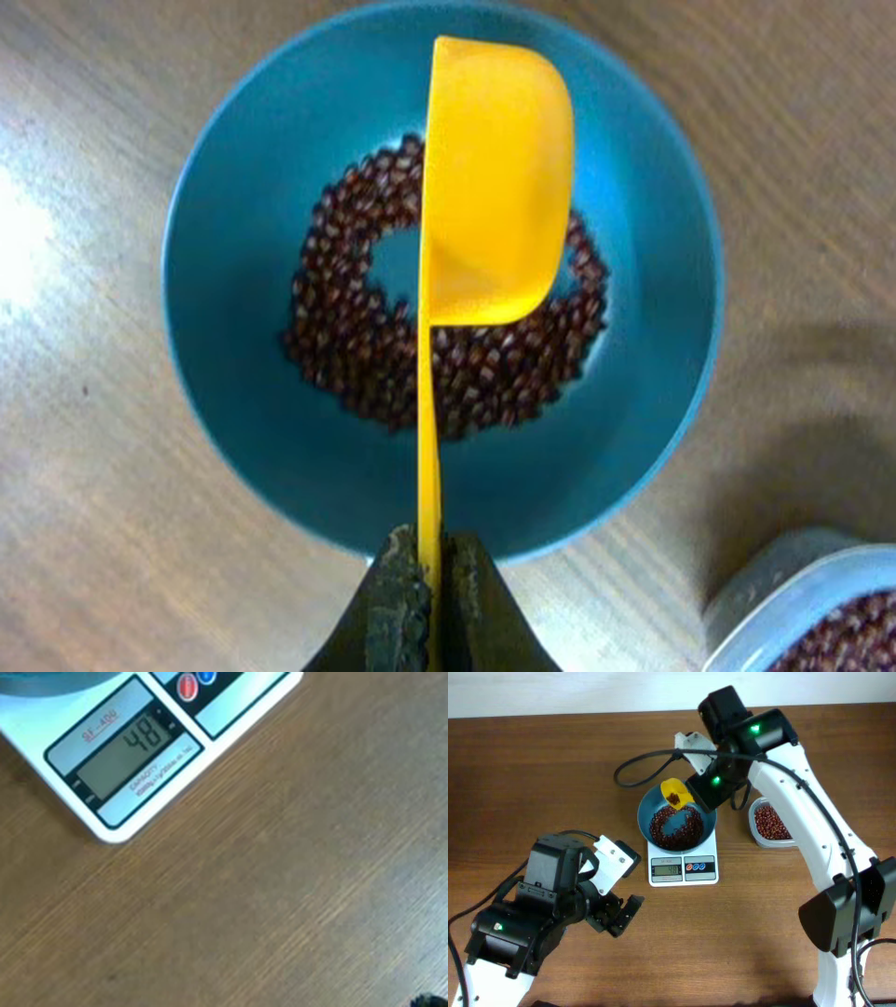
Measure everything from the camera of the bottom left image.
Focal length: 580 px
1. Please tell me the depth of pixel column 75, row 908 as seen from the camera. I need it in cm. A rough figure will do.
30 centimeters
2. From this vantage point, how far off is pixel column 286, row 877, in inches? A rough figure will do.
13 inches
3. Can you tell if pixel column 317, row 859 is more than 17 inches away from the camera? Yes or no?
No
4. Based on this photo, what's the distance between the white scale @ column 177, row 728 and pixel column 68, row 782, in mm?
66 millimeters
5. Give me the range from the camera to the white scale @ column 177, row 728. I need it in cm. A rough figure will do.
31 centimeters
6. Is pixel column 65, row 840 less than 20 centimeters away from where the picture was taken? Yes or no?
No
